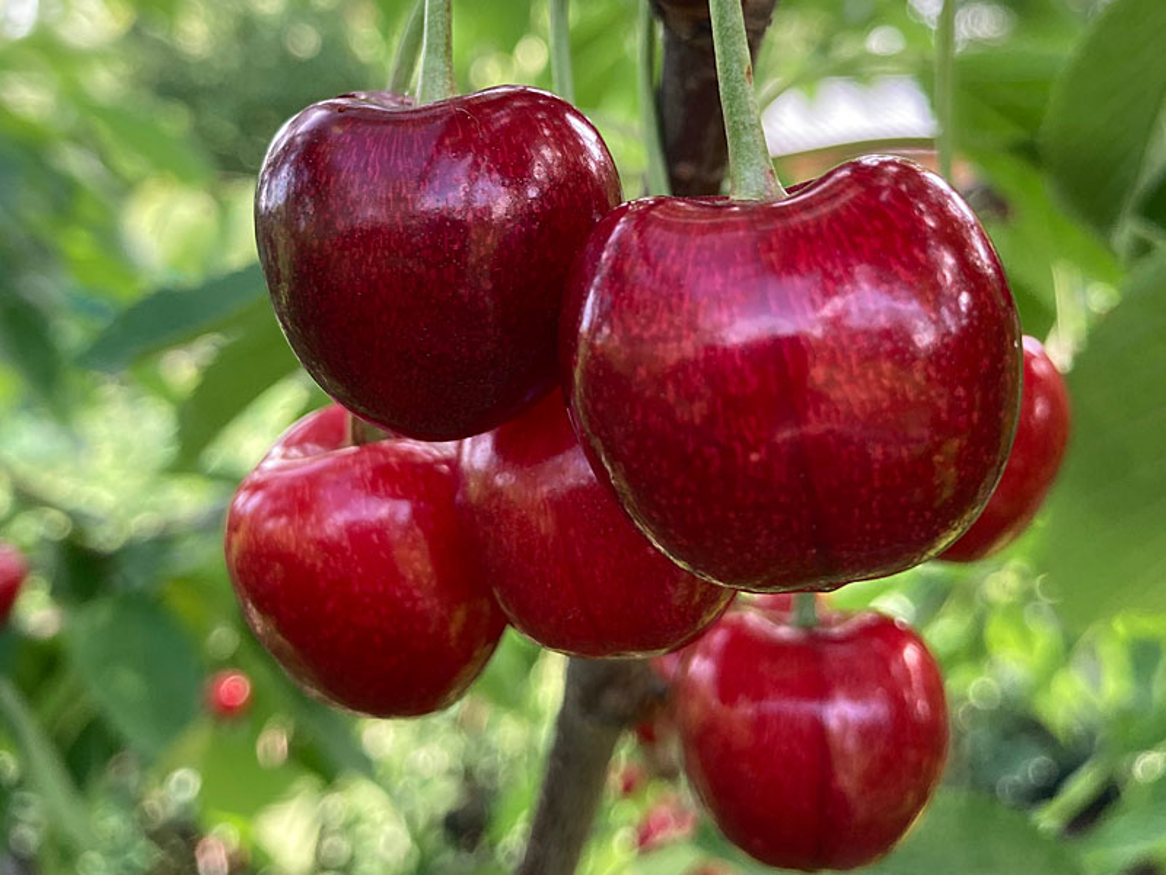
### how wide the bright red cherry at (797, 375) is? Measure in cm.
2.6 cm

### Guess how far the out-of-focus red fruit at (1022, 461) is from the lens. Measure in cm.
15.6 cm

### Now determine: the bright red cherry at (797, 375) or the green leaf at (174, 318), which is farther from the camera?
the green leaf

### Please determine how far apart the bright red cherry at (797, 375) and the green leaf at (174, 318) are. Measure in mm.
119 mm

